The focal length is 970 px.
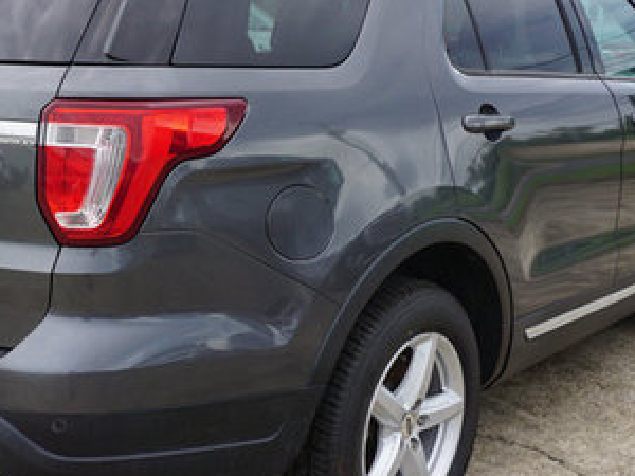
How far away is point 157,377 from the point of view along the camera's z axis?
1974mm

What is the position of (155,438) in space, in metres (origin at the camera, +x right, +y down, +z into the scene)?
(-0.34, 0.42, 2.03)

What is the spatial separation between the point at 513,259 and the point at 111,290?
1.44 metres

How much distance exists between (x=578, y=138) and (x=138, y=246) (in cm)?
185

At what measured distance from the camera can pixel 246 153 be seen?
2.06 m

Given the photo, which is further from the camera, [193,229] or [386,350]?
[386,350]

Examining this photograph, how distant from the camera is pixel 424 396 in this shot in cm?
271

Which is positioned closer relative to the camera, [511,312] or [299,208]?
[299,208]

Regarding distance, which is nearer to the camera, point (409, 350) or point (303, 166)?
point (303, 166)

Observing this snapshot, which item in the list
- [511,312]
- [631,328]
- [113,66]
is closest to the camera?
[113,66]

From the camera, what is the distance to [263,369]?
2134 millimetres

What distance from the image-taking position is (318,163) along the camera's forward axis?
7.26ft

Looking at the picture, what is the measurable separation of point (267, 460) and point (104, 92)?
2.98 ft

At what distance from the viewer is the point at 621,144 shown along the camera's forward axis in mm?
3577

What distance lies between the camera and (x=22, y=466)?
1.94 metres

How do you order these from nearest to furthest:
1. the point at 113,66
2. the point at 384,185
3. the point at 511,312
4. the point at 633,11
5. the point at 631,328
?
the point at 113,66 < the point at 384,185 < the point at 511,312 < the point at 633,11 < the point at 631,328

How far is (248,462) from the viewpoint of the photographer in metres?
2.20

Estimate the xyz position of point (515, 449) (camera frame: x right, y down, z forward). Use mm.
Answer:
(675, 725, 3464)

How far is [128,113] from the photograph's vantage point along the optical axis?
6.28ft

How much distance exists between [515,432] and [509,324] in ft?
2.46

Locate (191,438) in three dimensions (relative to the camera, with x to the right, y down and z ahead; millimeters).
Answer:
(-271, 429, 2086)

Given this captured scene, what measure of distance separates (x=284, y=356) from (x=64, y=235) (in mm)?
566

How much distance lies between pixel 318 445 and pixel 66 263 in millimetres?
797
